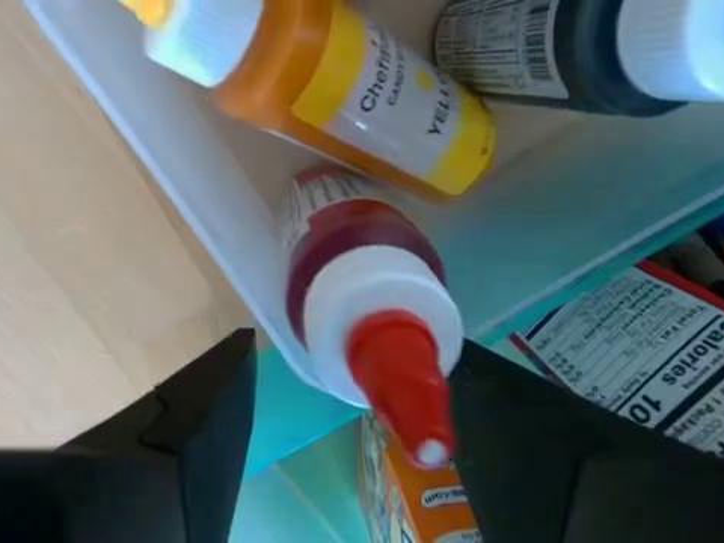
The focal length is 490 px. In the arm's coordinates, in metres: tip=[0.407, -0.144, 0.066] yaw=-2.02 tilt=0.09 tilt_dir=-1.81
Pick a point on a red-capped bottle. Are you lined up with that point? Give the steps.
Red-capped bottle: at (373, 311)
Spot straight below the gripper: (314, 251)
Gap right in the picture ≈ -0.001 m
Gap up in the picture ≈ 0.021 m (measured in the arm's xy plane; from this camera angle, the point appears below the landing spot)
Picture right, in the arm's axes = (cos(yaw), sin(yaw)) = (cos(-2.02), sin(-2.02)) = (-0.434, -0.901)
Picture up, in the arm's axes = (-sin(yaw), cos(yaw)) = (0.901, -0.434)
Move = gap right * picture right + gap up * picture up = -0.001 * (-0.434, -0.901) + 0.021 * (0.901, -0.434) = (0.019, -0.008) m
New position = tip + move = (0.407, -0.144) + (0.019, -0.008) = (0.426, -0.152) m
Distance to move = sqrt(0.019^2 + (-0.008)^2) = 0.021 m
Lined up (within 0.02 m)? 0.021 >= 0.02, so no
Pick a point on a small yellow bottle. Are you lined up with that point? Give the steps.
Small yellow bottle: at (306, 68)
Spot straight below the gripper: (314, 251)
Gap right in the picture ≈ -0.008 m
Gap up in the picture ≈ 0.060 m
Picture right, in the arm's axes = (cos(yaw), sin(yaw)) = (cos(-2.02), sin(-2.02)) = (-0.434, -0.901)
Picture up, in the arm's axes = (-sin(yaw), cos(yaw)) = (0.901, -0.434)
Move = gap right * picture right + gap up * picture up = -0.008 * (-0.434, -0.901) + 0.060 * (0.901, -0.434) = (0.058, -0.019) m
New position = tip + move = (0.407, -0.144) + (0.058, -0.019) = (0.465, -0.163) m
Distance to move = sqrt(0.058^2 + (-0.019)^2) = 0.061 m
Lined up (within 0.02 m)? 0.061 >= 0.02, so no
